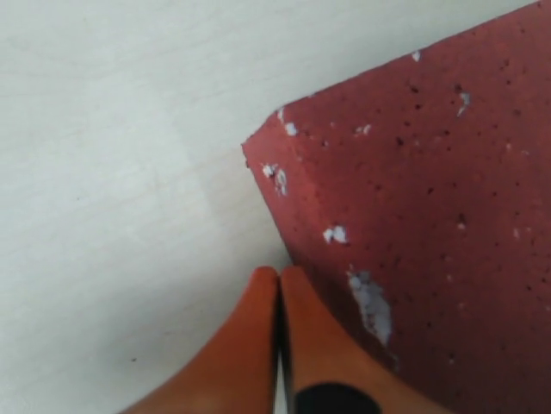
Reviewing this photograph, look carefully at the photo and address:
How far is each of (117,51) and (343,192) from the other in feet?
0.292

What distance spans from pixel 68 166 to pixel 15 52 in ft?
0.123

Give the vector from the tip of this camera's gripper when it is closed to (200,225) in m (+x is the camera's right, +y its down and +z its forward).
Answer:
(-0.026, -0.019, 0.019)

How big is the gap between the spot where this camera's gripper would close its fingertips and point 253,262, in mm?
25

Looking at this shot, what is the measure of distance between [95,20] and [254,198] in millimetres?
76

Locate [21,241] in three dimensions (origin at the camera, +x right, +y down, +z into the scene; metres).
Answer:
(-0.073, 0.016, 0.124)

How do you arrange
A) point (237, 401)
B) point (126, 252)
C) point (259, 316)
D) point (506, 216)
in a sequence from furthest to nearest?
point (126, 252)
point (506, 216)
point (259, 316)
point (237, 401)

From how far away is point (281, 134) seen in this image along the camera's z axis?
0.338 feet

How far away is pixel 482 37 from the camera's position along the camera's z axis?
0.377ft

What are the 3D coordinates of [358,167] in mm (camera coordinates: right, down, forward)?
(20, -5, 101)

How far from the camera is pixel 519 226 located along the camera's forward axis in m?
0.111

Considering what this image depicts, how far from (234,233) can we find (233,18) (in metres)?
0.075

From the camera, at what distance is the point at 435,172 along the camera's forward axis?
10.6 centimetres

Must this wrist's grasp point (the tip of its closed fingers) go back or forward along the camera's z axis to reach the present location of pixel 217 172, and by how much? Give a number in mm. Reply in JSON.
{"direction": "forward", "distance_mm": 22}

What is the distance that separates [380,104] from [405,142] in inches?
0.44

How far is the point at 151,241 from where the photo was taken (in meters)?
0.134

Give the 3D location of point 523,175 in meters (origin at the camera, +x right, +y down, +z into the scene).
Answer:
(0.066, -0.003, 0.113)

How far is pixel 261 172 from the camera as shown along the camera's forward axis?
135mm

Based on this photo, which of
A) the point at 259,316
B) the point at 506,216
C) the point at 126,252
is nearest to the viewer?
the point at 259,316

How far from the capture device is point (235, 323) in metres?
0.086

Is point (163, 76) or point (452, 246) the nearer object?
point (452, 246)

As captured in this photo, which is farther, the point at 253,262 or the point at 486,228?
the point at 253,262

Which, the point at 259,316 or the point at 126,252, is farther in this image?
the point at 126,252

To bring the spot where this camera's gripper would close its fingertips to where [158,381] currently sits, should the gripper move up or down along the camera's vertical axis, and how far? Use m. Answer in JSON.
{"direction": "down", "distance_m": 0.027}

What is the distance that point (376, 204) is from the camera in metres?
0.101

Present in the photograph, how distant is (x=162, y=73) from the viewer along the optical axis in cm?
14.0
